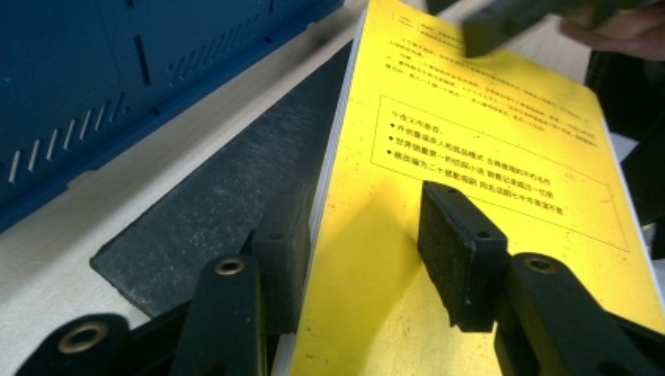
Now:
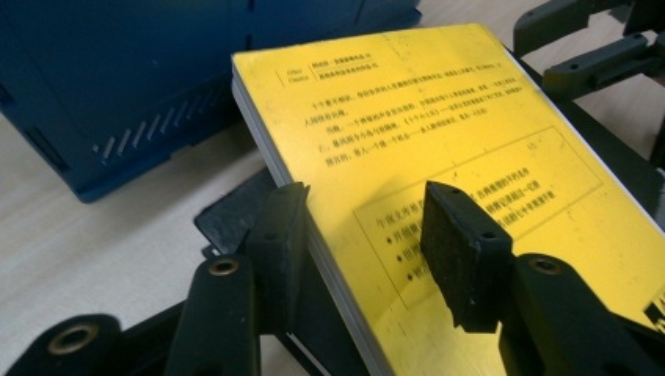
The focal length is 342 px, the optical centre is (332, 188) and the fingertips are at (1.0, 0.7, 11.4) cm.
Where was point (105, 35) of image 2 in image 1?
out of view
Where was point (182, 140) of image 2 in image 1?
[81, 164]
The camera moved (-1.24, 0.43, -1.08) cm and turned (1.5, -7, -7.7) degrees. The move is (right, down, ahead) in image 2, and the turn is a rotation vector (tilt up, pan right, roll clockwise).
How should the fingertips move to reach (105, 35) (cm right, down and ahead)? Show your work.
Same point in image 1: out of view, so can't triangulate
Estimated depth ≈ 9.7 cm
Right of the camera = (x − centre x) × depth ÷ focal length = (105 − 332) × 9.7 ÷ 342 = -6.4 cm
Down from the camera = (y − centre y) × depth ÷ focal length = (35 − 188) × 9.7 ÷ 342 = -4.3 cm
Offset = (right, down, depth) − fingertips = (-6.4, -4.3, 9.7) − (1.0, 0.7, 11.4) = (-7.4, -5.0, -1.7) cm
Is that point where the fingertips would close? no
